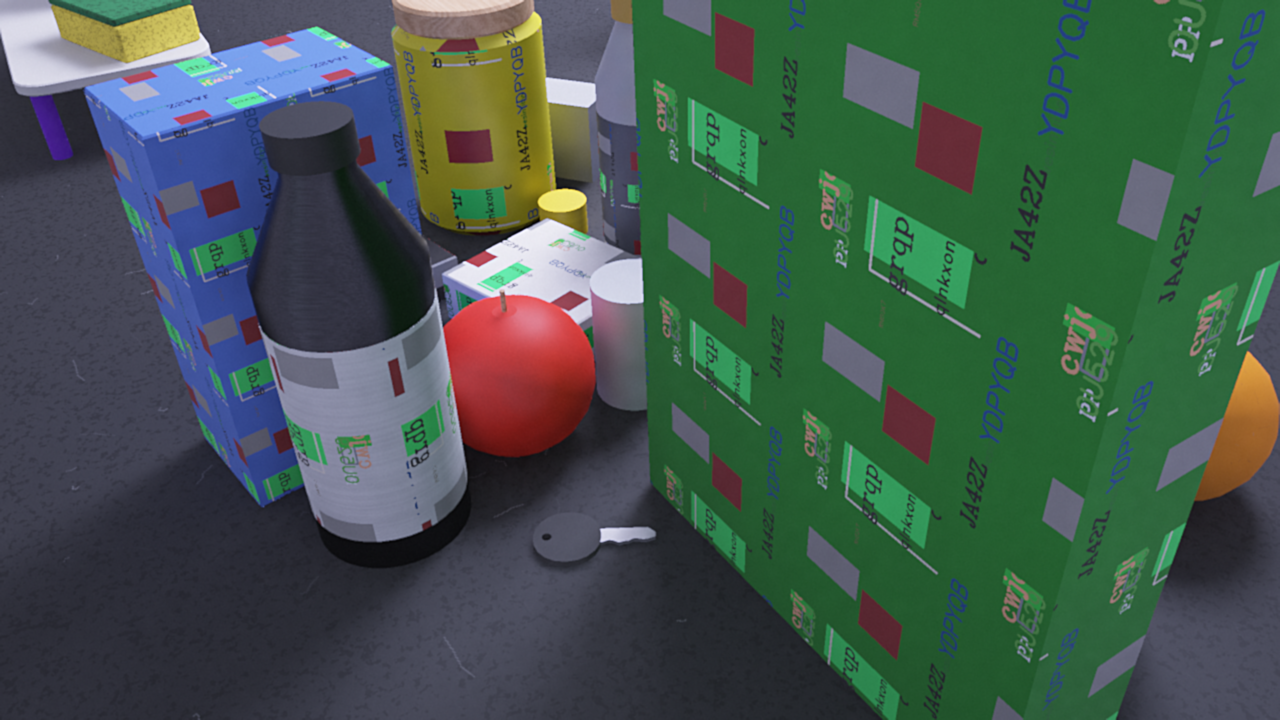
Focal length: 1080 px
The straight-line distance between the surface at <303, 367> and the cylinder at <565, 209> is 27.9 cm.
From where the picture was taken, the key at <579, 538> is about 43.5 cm away.
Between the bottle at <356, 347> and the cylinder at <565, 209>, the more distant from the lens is the cylinder.
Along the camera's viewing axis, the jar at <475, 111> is 59.6 cm out.
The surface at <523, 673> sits 38.5 cm from the camera.
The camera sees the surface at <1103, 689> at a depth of 32.3 cm.
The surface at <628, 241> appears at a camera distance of 59.0 cm.
